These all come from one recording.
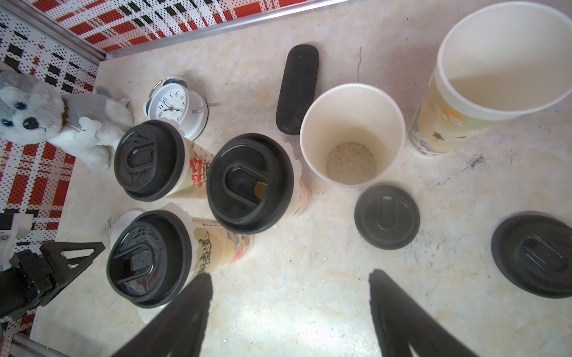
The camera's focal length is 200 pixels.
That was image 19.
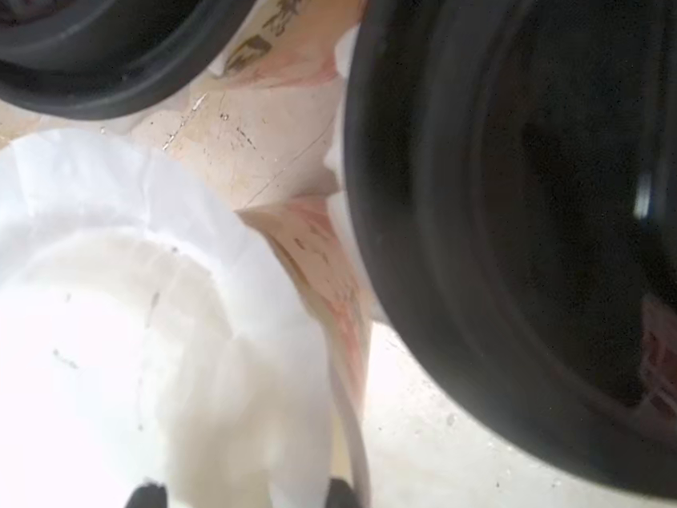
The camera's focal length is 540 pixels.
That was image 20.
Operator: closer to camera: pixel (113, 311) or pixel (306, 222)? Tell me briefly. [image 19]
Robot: Pixel (306, 222), it seems.
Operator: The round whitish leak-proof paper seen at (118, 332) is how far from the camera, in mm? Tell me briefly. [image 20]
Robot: I'd estimate 104 millimeters.
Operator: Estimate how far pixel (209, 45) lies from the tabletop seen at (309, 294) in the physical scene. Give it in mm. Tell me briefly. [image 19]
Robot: Roughly 548 millimeters in a straight line.
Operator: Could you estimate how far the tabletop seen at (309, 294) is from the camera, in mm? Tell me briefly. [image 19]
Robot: That's 320 millimeters.
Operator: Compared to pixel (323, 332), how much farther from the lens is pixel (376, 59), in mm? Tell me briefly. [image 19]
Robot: Looks like 59 millimeters.
